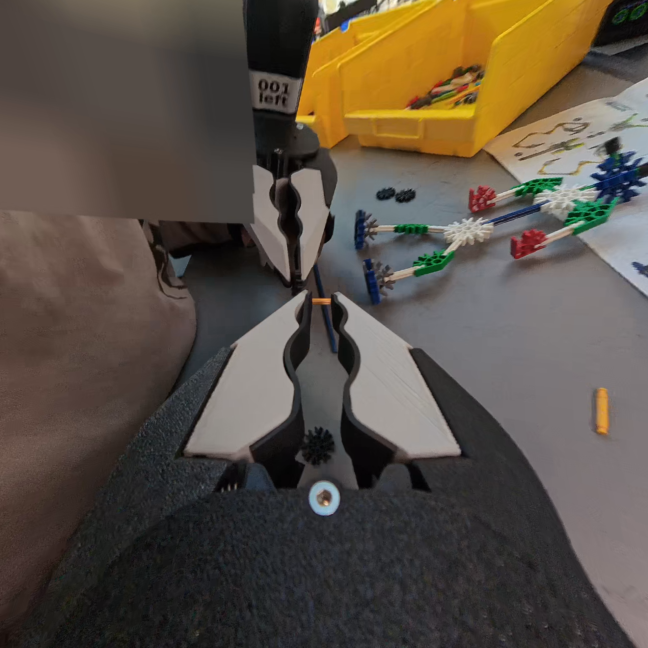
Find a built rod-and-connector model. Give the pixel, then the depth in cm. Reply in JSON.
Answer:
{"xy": [466, 231], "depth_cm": 23.5}

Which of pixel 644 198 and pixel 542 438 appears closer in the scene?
pixel 542 438

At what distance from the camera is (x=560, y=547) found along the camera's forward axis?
4.9cm

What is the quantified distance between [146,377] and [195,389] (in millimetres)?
195

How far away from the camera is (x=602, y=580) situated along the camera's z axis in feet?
0.368

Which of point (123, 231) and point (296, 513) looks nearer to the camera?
point (296, 513)

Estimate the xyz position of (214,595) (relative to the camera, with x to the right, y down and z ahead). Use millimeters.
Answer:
(-16, 40, 41)

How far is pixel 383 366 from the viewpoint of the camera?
89mm

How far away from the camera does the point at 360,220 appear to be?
261 millimetres

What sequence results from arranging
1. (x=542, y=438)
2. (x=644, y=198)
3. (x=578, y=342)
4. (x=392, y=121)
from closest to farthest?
(x=542, y=438)
(x=578, y=342)
(x=644, y=198)
(x=392, y=121)

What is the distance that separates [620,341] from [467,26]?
577 millimetres

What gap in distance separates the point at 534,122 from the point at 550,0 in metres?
0.104

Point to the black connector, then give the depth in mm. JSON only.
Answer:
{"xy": [297, 283], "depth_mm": 174}

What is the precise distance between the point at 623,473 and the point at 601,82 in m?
0.466

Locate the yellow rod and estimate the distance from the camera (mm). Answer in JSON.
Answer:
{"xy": [321, 301], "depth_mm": 210}

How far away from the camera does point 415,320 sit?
215mm

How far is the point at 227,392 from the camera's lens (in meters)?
0.079

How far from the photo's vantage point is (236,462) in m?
0.062

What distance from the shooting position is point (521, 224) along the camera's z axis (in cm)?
24.0

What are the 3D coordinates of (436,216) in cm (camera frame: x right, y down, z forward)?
(11.6, -11.2, 28.2)
